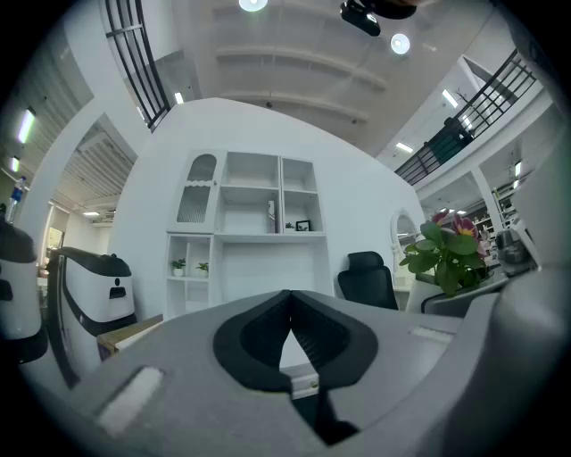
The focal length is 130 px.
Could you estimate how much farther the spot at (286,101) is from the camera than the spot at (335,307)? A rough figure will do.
3.4 metres.
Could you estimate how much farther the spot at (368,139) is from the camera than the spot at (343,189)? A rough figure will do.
3.2 metres.
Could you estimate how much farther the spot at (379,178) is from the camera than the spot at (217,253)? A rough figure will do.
0.8 metres.
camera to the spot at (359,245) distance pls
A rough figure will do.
Roughly 1.2 metres.
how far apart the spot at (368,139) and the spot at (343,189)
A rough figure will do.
Straight line: 5.3 metres.
